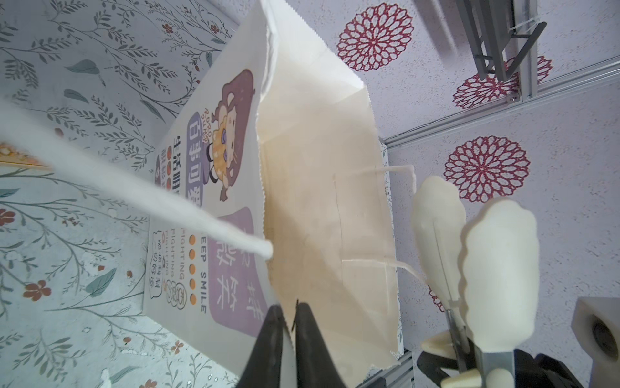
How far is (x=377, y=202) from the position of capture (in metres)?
0.19

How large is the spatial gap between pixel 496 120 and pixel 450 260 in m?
0.82

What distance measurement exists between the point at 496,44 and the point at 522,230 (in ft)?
1.33

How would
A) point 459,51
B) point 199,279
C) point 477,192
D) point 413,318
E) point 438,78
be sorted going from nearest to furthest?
1. point 199,279
2. point 459,51
3. point 438,78
4. point 477,192
5. point 413,318

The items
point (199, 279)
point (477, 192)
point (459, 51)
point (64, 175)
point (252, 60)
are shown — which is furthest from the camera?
point (477, 192)

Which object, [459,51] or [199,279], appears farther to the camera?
[459,51]

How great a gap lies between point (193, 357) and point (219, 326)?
0.790ft

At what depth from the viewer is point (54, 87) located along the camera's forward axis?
0.881 feet

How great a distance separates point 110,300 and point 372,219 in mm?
320

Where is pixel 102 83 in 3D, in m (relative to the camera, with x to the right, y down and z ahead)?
(-0.268, -0.141, 0.302)

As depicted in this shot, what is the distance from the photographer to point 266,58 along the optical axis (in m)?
0.10

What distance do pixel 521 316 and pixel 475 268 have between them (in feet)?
0.13

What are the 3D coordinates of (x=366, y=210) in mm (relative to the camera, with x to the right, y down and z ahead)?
(64, 16, 196)

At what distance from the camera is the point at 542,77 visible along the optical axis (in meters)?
0.60

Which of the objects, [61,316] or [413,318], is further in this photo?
[413,318]

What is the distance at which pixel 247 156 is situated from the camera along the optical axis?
10.9 centimetres

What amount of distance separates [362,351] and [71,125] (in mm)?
401

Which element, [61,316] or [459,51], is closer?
[61,316]

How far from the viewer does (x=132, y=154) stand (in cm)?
31.1

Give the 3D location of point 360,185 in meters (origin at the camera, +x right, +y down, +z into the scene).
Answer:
(0.060, -0.005, 0.201)

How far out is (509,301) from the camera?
136 millimetres

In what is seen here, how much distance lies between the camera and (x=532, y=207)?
61.8 centimetres

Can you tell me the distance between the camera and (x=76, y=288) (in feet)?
0.82
